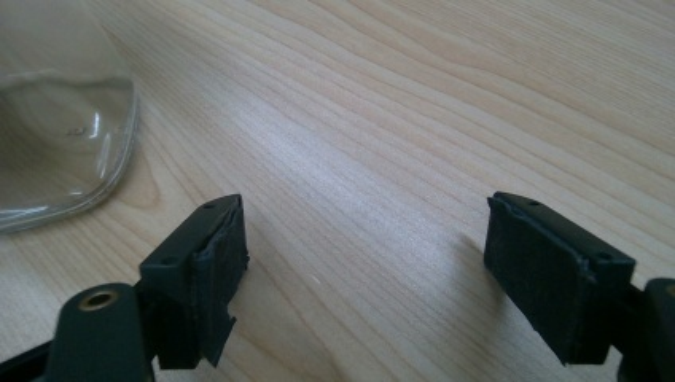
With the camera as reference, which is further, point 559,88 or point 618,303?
point 559,88

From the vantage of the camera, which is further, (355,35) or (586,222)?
(355,35)

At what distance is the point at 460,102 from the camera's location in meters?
0.137

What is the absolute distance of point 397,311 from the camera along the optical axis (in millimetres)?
100

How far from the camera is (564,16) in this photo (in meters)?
0.162

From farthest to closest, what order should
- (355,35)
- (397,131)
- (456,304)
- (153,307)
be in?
1. (355,35)
2. (397,131)
3. (456,304)
4. (153,307)

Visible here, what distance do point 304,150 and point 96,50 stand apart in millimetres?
108

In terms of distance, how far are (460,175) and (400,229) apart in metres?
0.031

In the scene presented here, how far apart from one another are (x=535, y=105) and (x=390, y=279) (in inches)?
3.65

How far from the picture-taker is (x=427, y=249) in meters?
0.109

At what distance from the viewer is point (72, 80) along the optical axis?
14.1 cm

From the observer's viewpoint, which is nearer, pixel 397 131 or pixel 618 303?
pixel 618 303

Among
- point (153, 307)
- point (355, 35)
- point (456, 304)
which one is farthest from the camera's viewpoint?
point (355, 35)

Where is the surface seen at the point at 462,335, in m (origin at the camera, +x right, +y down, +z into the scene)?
(0.036, 0.041, 0.097)

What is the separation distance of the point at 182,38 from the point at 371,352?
151 mm

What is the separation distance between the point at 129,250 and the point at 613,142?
0.571 feet

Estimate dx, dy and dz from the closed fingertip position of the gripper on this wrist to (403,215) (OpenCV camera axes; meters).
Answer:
(0.013, 0.000, 0.002)

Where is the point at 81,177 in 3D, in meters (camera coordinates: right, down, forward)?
(-0.089, -0.005, 0.120)

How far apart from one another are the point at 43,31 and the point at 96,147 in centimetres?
7.7

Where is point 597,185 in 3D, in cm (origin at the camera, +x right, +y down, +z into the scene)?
(9.1, -0.2, 11.9)

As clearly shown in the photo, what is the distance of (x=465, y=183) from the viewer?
4.71 inches

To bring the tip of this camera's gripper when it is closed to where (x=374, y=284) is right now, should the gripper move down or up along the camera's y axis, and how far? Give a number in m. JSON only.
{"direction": "down", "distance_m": 0.020}

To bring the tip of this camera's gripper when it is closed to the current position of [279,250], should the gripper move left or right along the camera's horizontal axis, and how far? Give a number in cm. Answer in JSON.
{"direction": "left", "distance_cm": 2.7}

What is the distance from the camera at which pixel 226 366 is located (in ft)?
0.307

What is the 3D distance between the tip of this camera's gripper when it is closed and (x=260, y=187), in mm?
37

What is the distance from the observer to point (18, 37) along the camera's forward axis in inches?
5.99

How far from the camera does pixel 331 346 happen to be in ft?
0.315
